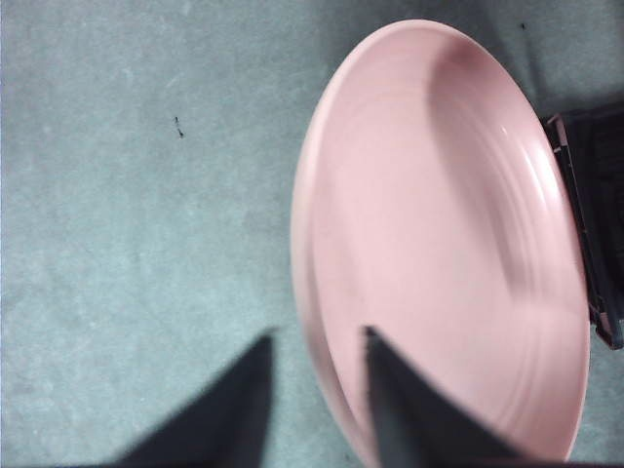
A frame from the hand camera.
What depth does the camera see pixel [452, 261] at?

It's about 211 millimetres away.

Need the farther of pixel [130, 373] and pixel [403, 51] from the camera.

pixel [130, 373]

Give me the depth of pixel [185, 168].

It's 325 millimetres away.

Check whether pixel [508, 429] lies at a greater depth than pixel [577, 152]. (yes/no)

No.

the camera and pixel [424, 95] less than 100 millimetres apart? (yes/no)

No.

